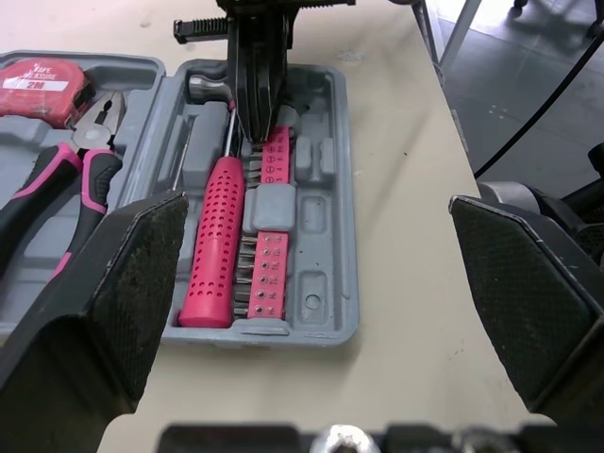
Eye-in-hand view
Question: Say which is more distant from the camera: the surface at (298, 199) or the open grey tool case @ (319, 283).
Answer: the surface at (298, 199)

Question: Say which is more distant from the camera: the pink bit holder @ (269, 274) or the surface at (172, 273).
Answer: the pink bit holder @ (269, 274)

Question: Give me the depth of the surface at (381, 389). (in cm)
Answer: ~15.8 centimeters

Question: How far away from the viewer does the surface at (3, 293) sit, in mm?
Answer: ~177 millimeters

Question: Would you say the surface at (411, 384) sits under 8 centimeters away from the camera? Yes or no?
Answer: no

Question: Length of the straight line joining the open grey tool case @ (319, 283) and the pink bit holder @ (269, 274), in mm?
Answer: ~25 millimeters

